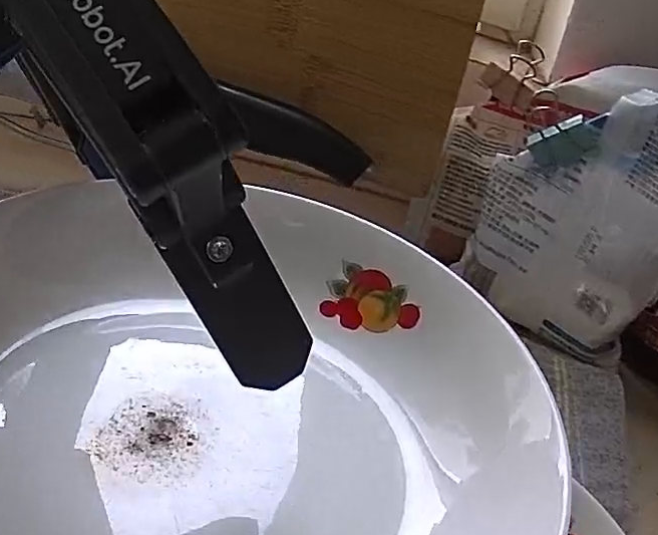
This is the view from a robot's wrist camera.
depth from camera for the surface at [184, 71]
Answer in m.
That's 0.111 metres.

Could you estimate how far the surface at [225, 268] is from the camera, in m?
0.146 metres or so.

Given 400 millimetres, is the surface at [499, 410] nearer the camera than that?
Yes.

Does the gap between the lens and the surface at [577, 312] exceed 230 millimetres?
Yes.

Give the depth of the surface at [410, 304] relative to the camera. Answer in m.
Close to 0.208 metres.

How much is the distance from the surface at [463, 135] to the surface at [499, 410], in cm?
Around 26.6 centimetres, point to point.

